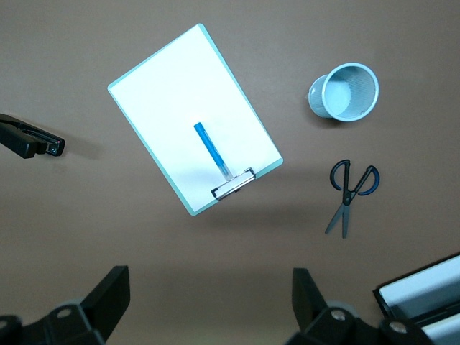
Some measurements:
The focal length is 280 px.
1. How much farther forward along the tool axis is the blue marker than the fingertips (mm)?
382
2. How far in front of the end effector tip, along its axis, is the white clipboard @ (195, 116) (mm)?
398
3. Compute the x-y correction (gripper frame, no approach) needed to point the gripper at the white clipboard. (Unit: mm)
57 to the left and 127 up
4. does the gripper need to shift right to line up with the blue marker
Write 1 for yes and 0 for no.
0
